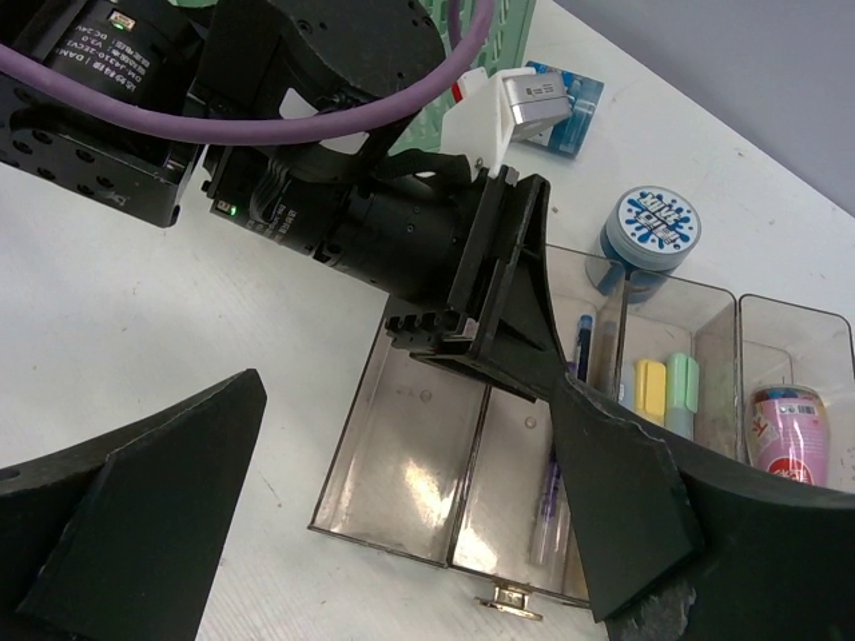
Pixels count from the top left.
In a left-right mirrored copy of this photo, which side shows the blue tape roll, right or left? left
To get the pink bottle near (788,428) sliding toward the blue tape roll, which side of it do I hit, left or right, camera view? right
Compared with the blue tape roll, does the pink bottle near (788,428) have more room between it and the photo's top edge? yes
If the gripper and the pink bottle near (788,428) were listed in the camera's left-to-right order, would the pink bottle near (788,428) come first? no
